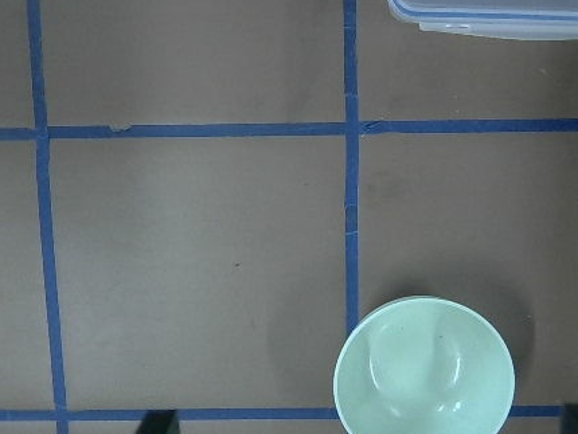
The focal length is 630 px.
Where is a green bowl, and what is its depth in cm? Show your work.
Position in the image: (422, 384)
Edges: (340, 356), (508, 412)
Apparent span = sqrt((508 - 340)^2 + (412 - 356)^2) = 177 px
Real span ≈ 13.1 cm
Depth = focal length * real span / apparent span = 630 * 13.1 / 177 = 46.6 cm
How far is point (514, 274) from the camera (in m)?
0.51
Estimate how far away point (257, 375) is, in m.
0.52
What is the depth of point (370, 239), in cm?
50.6
